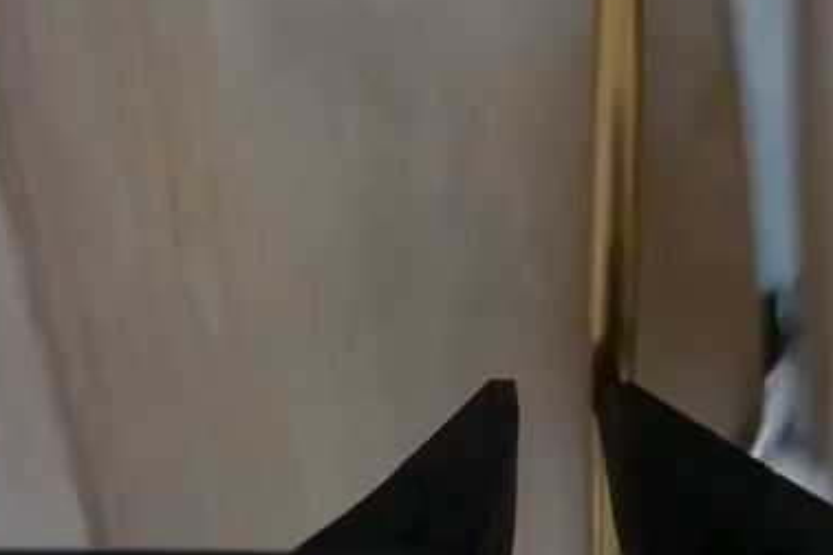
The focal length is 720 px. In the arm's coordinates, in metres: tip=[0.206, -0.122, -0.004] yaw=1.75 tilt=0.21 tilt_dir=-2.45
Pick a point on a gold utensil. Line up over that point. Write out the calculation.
Gold utensil: pixel (615, 157)
Going straight down, the gripper lands at: (571, 412)
Gap right in the image ≈ 0.006 m
Gap up in the image ≈ 0.041 m
Image right, in the arm's axes = (cos(yaw), sin(yaw)) = (cos(1.75), sin(1.75)) = (-0.178, 0.984)
Image up, in the arm's axes = (-sin(yaw), cos(yaw)) = (-0.984, -0.178)
Move = gap right · image right + gap up · image up = 0.006 · (-0.178, 0.984) + 0.041 · (-0.984, -0.178) = (-0.041, -0.001) m
New position = tip + move = (0.206, -0.122) + (-0.041, -0.001) = (0.165, -0.123) m
Distance to move = √((-0.041)² + (-0.001)²) = 0.041 m
Lined up to begin with (within 0.02 m)? 0.041 ≥ 0.02, so no
